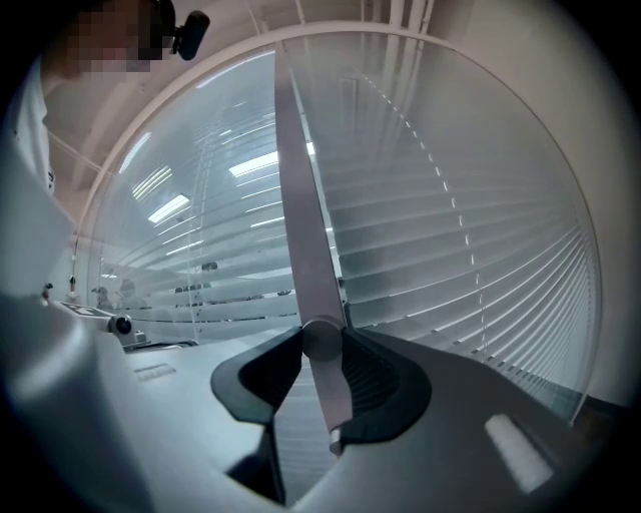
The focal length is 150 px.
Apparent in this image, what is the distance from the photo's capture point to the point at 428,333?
132mm

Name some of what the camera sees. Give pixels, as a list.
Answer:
- grey flat rod [326,395]

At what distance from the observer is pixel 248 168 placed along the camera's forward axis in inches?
8.04

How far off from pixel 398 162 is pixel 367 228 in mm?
107

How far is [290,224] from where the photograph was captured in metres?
0.122

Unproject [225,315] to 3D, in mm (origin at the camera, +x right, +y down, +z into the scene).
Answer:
(-120, 78, 165)

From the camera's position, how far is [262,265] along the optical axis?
0.562 feet

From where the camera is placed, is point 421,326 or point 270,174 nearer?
point 421,326

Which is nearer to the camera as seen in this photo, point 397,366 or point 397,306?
point 397,366

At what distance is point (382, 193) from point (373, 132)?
111mm

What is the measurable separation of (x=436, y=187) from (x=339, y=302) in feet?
0.612

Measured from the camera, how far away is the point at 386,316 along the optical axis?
0.464 feet

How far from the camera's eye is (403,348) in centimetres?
6.2

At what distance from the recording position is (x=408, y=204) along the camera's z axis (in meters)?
0.158

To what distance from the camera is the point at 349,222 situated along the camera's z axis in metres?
0.161

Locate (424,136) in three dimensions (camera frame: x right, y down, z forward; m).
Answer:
(0.161, -0.182, 0.172)

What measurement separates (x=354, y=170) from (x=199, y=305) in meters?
0.275

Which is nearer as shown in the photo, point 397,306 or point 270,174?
point 397,306
